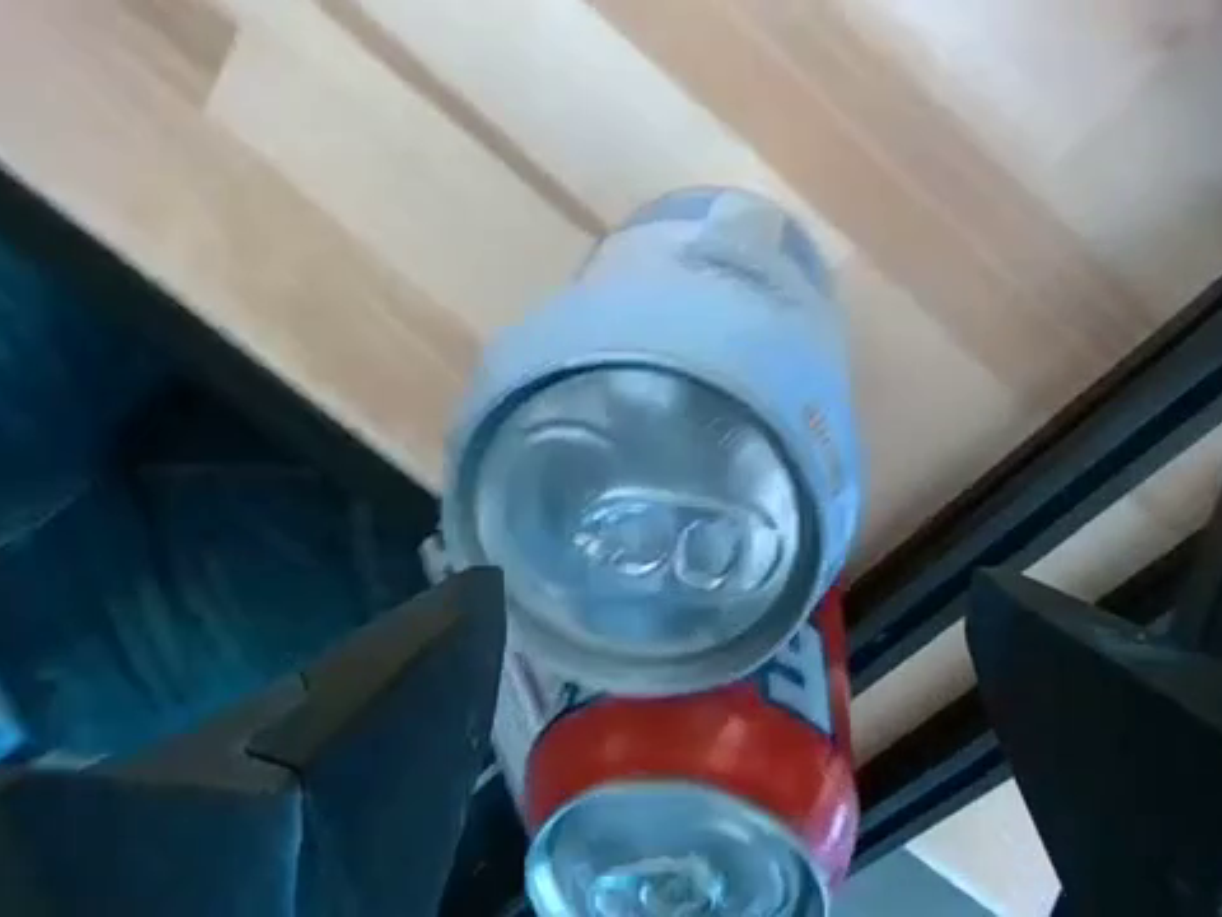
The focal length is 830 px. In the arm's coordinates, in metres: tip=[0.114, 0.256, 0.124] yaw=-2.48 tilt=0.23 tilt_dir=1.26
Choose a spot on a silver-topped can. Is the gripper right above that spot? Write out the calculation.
Silver-topped can: at (655, 487)
Where the gripper would land: (749, 568)
Error right in the image ≈ -0.013 m
Error up in the image ≈ 0.011 m
Image right, in the arm's axes = (cos(yaw), sin(yaw)) = (cos(-2.48), sin(-2.48)) = (-0.789, -0.614)
Image up, in the arm's axes = (-sin(yaw), cos(yaw)) = (0.614, -0.789)
Move = error right · image right + error up · image up = -0.013 · (-0.789, -0.614) + 0.011 · (0.614, -0.789) = (0.017, -0.001) m
Target = tip + move = (0.114, 0.256) + (0.017, -0.001) = (0.131, 0.255) m
Distance to move = √(0.017² + (-0.001)²) = 0.017 m
Lined up (within 0.02 m)? 0.017 < 0.02, so yes
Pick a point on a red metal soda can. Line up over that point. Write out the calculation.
Red metal soda can: at (693, 785)
Where the gripper would land: (749, 568)
Error right in the image ≈ -0.006 m
Error up in the image ≈ -0.046 m
Image right, in the arm's axes = (cos(yaw), sin(yaw)) = (cos(-2.48), sin(-2.48)) = (-0.789, -0.614)
Image up, in the arm's axes = (-sin(yaw), cos(yaw)) = (0.614, -0.789)
Move = error right · image right + error up · image up = -0.006 · (-0.789, -0.614) + (-0.046) · (0.614, -0.789) = (-0.024, 0.040) m
Target = tip + move = (0.114, 0.256) + (-0.024, 0.040) = (0.090, 0.296) m
Distance to move = √((-0.024)² + 0.040²) = 0.047 m
Already lined up (within 0.02 m)? 0.047 ≥ 0.02, so no
